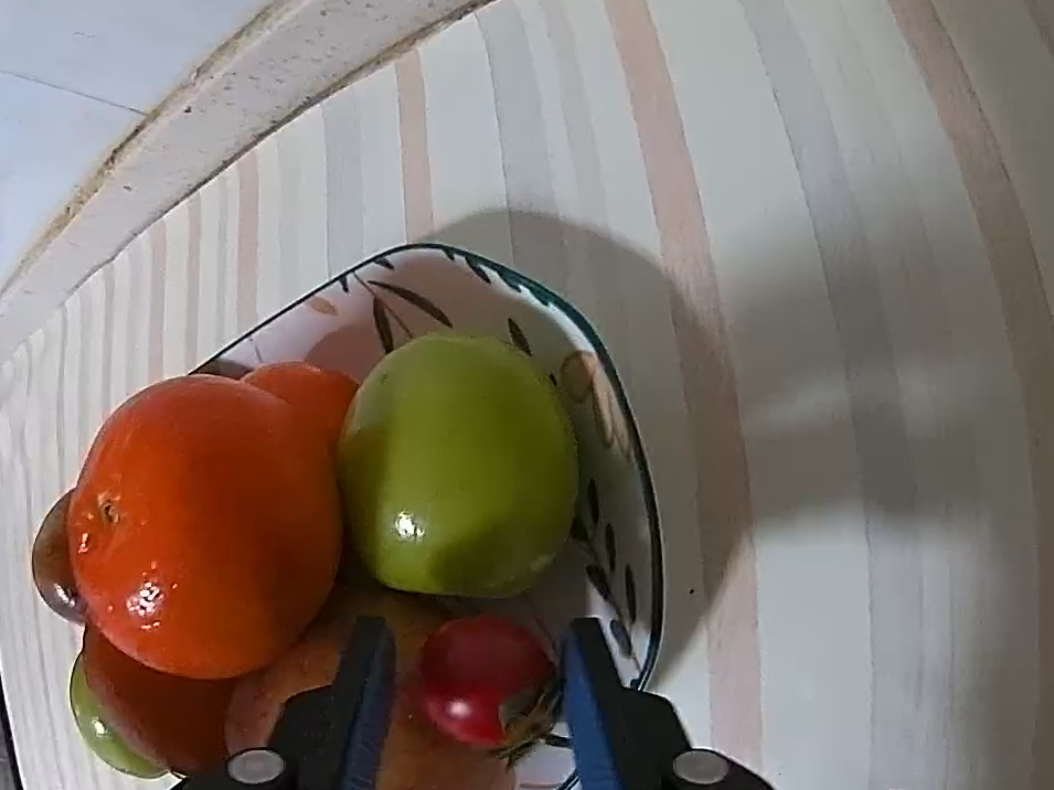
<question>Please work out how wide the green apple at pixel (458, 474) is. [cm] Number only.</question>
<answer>5.2</answer>
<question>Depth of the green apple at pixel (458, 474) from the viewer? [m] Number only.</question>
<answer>0.138</answer>
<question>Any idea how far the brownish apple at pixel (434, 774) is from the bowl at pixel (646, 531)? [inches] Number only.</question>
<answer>2.7</answer>
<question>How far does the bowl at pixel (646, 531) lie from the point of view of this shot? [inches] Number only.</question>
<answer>5.5</answer>
